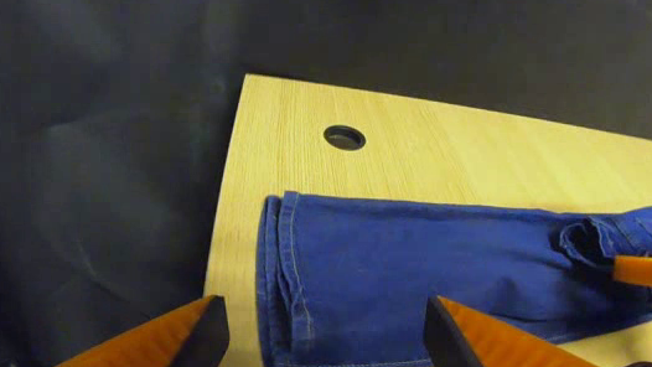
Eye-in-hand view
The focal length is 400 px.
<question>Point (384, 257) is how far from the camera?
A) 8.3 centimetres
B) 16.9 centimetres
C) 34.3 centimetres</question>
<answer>C</answer>
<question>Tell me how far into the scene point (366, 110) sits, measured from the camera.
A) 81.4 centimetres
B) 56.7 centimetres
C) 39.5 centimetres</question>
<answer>B</answer>
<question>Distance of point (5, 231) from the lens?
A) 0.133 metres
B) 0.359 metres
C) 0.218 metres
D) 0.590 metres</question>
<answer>B</answer>
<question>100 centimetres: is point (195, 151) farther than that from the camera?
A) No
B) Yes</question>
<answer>A</answer>
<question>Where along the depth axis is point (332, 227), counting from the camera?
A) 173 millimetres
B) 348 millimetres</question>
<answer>B</answer>
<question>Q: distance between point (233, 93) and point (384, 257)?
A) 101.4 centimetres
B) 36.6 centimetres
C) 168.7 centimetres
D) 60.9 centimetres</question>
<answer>B</answer>
